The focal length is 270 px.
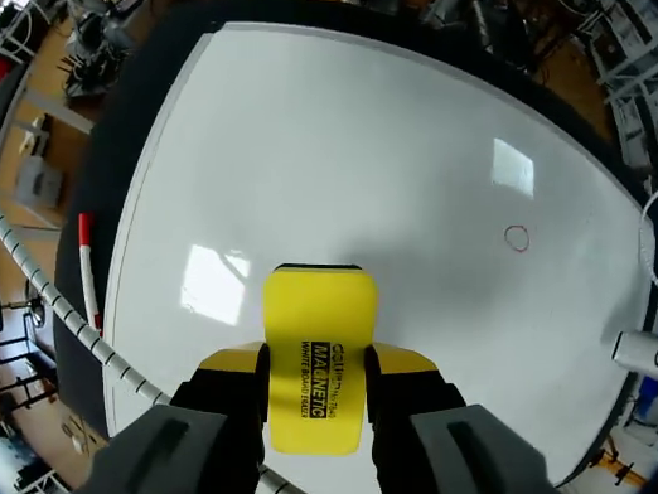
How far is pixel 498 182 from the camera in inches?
8.43

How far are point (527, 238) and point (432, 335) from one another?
13.8 cm

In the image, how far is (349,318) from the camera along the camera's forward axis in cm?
10.1

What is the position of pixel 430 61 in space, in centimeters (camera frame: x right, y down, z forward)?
(11.0, -19.4, 21.5)

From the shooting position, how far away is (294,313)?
10.0cm

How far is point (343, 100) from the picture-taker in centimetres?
21.3

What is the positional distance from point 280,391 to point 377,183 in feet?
0.56

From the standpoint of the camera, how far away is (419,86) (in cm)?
21.4

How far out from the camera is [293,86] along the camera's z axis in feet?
0.70

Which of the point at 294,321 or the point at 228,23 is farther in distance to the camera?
the point at 228,23

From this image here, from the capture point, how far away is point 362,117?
8.39 inches

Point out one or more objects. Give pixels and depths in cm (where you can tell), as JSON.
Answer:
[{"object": "red ring", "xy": [516, 240]}, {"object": "whiteboard", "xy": [324, 137], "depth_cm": 21.3}, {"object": "eraser", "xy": [318, 358], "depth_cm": 10.1}]

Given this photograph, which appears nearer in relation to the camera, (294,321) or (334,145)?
(294,321)

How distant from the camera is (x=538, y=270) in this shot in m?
0.21

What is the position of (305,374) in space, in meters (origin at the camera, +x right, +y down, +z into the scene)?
(-0.009, 0.053, 0.101)

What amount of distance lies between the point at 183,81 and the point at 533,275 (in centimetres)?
42.2

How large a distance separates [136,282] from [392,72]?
0.33 metres
